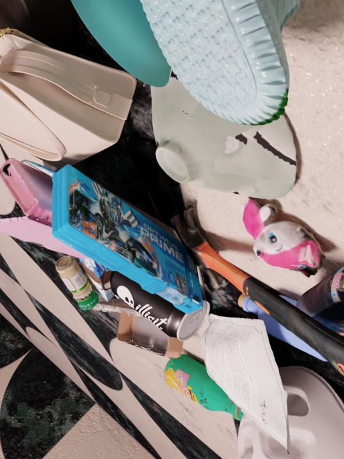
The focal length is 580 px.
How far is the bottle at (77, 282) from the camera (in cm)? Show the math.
Endpoints: (60, 257), (93, 308)
Real size ≈ 10.9 cm
Size in pixels = √((93 − 60)² + (308 − 257)²) = 61 px
Distance from the camera = focal length × real size / size in pixels = 580 × 10.9 / 61 = 103.6 cm
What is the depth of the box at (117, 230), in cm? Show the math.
Endpoints: (52, 194), (202, 293)
Real size ≈ 22.3 cm
Size in pixels = √((202 − 52)² + (293 − 194)²) = 180 px
Distance from the camera = focal length × real size / size in pixels = 580 × 22.3 / 180 = 71.9 cm
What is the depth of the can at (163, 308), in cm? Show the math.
Endpoints: (109, 280), (208, 314)
Real size ≈ 15.9 cm
Size in pixels = √((208 − 109)² + (314 − 280)²) = 105 px
Distance from the camera = focal length × real size / size in pixels = 580 × 15.9 / 105 = 87.8 cm
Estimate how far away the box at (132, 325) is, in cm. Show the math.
Endpoints: (96, 304), (177, 358)
Real size ≈ 17.6 cm
Size in pixels = √((177 − 96)² + (358 − 304)²) = 97 px
Distance from the camera = focal length × real size / size in pixels = 580 × 17.6 / 97 = 105.2 cm
